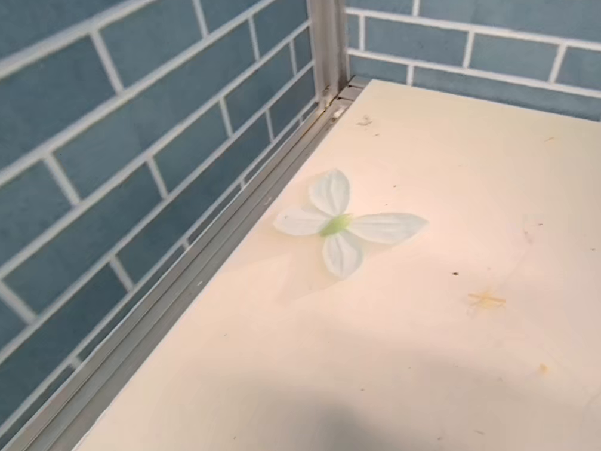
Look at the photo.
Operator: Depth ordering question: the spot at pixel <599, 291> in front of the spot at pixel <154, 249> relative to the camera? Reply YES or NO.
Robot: YES
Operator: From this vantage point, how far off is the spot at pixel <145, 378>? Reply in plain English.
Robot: The depth at the spot at pixel <145, 378> is 24.8 centimetres.
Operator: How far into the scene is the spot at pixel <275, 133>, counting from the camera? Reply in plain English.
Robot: In camera coordinates, the spot at pixel <275, 133> has a depth of 45.0 centimetres.
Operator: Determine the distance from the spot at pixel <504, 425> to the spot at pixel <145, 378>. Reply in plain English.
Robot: The Euclidean distance from the spot at pixel <504, 425> to the spot at pixel <145, 378> measures 20.7 centimetres.
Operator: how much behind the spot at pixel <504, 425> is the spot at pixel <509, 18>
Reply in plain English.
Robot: Depth-wise, the spot at pixel <509, 18> exceeds the spot at pixel <504, 425> by 18.7 centimetres.
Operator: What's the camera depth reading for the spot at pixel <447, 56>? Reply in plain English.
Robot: From the viewpoint of this photo, the spot at pixel <447, 56> is 42.5 centimetres away.
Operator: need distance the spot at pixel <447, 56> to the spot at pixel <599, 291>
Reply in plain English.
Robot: From the spot at pixel <447, 56> to the spot at pixel <599, 291> it is 28.1 centimetres.
